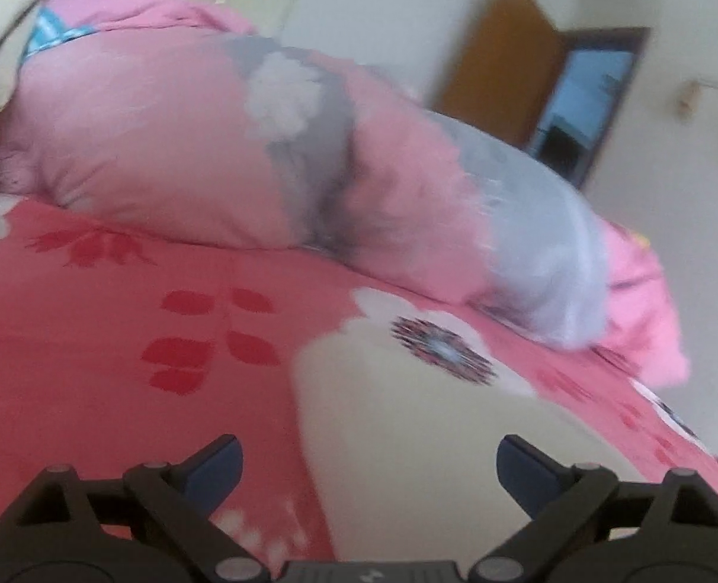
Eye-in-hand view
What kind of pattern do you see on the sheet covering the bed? Large flowers and leaves
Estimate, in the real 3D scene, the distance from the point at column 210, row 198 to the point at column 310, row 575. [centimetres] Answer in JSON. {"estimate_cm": 45.6}
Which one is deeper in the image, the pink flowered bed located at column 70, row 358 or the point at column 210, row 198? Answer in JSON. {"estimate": "point at column 210, row 198"}
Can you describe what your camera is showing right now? I see a bed with a red-pink floral sheet and a bunched-up pink and grey quilt across it, with an open doorway in the background and my gripper's fingers at the bottom.
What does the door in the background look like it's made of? The door appears to be made of brown wood.
